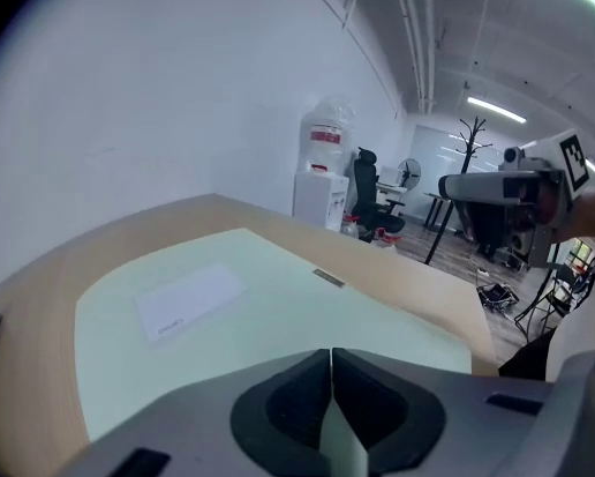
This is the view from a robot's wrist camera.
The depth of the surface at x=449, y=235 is 311 cm.
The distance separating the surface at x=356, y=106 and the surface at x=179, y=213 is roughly 185 cm.
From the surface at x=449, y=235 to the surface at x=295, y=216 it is 392 cm.
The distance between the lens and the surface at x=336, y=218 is 132 cm.
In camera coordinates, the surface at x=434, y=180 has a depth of 336 cm.
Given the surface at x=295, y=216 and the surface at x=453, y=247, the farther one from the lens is the surface at x=453, y=247.
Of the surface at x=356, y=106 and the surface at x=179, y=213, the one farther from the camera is the surface at x=356, y=106.
